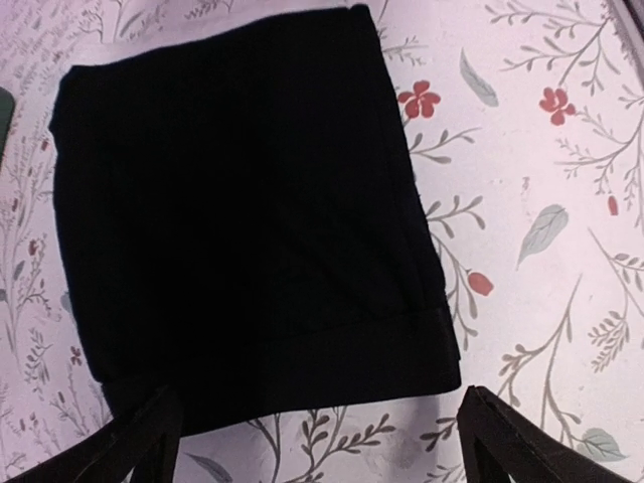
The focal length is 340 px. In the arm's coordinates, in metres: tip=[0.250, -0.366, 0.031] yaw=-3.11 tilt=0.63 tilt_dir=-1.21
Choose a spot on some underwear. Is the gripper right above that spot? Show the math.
Underwear: at (242, 221)
Spot straight below the gripper: (338, 384)
Offset right in the picture ~ -0.039 m
Offset up in the picture ~ 0.064 m
Picture right, in the arm's axes = (cos(yaw), sin(yaw)) = (cos(-3.11), sin(-3.11)) = (-1.000, -0.032)
Picture up, in the arm's axes = (-sin(yaw), cos(yaw)) = (0.032, -1.000)
Move = offset right * picture right + offset up * picture up = -0.039 * (-1.000, -0.032) + 0.064 * (0.032, -1.000) = (0.041, -0.063) m
New position = tip + move = (0.250, -0.366) + (0.041, -0.063) = (0.291, -0.429) m
Length of the move = sqrt(0.041**2 + (-0.063)**2) = 0.075 m
Lined up (within 0.02 m)? 0.075 >= 0.02, so no
